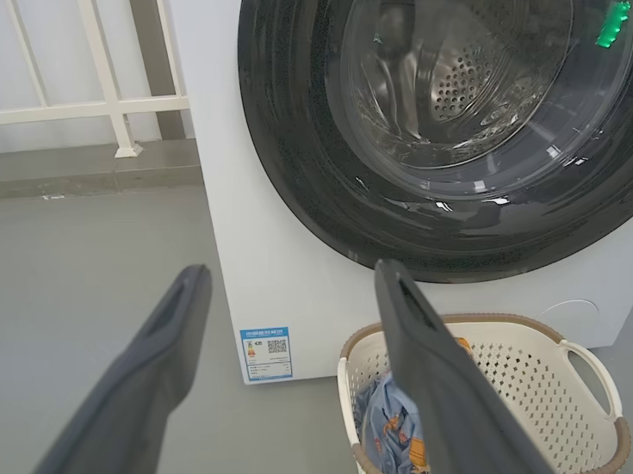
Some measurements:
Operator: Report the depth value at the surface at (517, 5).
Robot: Around 42.4 cm.
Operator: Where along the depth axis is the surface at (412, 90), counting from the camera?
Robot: Around 47.1 cm.
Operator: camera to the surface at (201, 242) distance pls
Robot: Around 95.3 cm.
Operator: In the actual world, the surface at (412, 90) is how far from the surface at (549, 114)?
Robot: Around 16.4 cm.
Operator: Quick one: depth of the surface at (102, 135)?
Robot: Around 123.1 cm.
